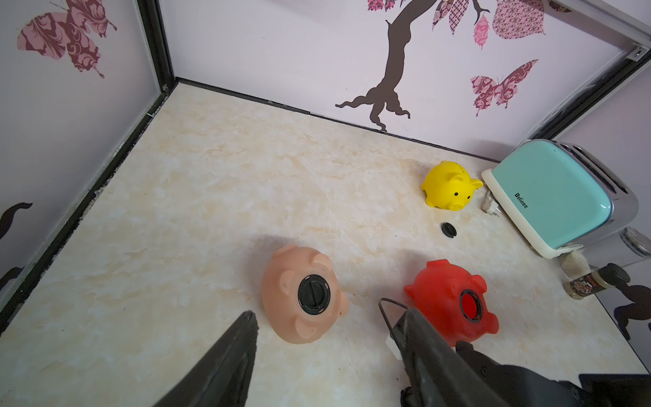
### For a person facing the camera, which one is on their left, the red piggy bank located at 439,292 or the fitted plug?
the red piggy bank

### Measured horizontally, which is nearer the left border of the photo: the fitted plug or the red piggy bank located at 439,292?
the fitted plug

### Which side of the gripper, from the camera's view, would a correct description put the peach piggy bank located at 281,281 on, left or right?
left

